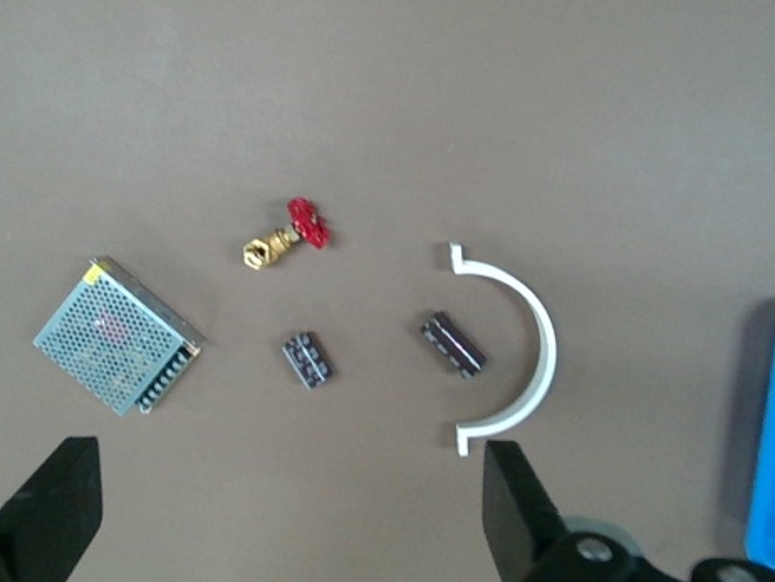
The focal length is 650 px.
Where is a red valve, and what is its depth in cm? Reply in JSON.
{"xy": [311, 227], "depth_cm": 57.7}
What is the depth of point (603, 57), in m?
0.593
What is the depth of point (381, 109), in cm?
60.8
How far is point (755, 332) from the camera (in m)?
0.606
